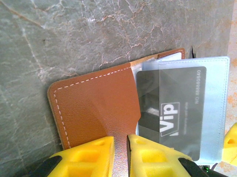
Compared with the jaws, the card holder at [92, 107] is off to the left.
